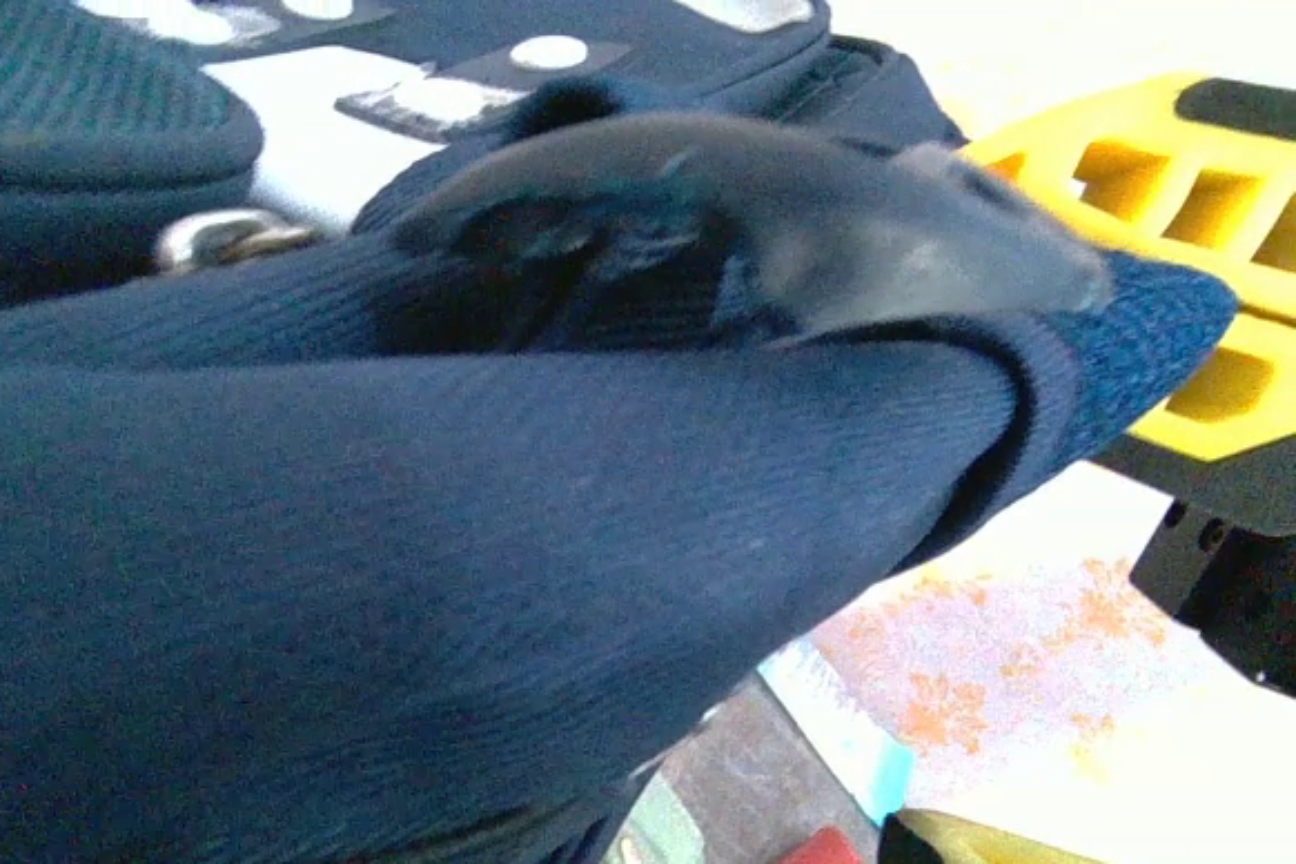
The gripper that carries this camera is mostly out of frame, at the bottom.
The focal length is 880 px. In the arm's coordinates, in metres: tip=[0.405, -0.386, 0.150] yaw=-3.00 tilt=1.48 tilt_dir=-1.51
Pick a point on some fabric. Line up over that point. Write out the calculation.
Fabric: at (428, 602)
Going straight down, the gripper lands: below the picture
Error right in the picture: about -0.040 m
Error up in the picture: about -0.018 m (as if seen from straight overhead; perspective puts the point's pixel above the landing spot)
Picture right, in the arm's axes = (cos(yaw), sin(yaw)) = (cos(-3.00), sin(-3.00)) = (-0.990, -0.141)
Picture up, in the arm's axes = (-sin(yaw), cos(yaw)) = (0.141, -0.990)
Move = error right * picture right + error up * picture up = -0.040 * (-0.990, -0.141) + (-0.018) * (0.141, -0.990) = (0.037, 0.023) m
Target = tip + move = (0.405, -0.386) + (0.037, 0.023) = (0.442, -0.363) m
Length of the move = sqrt(0.037^2 + 0.023^2) = 0.044 m
Lined up before moving (within 0.02 m)? 0.044 >= 0.02, so no
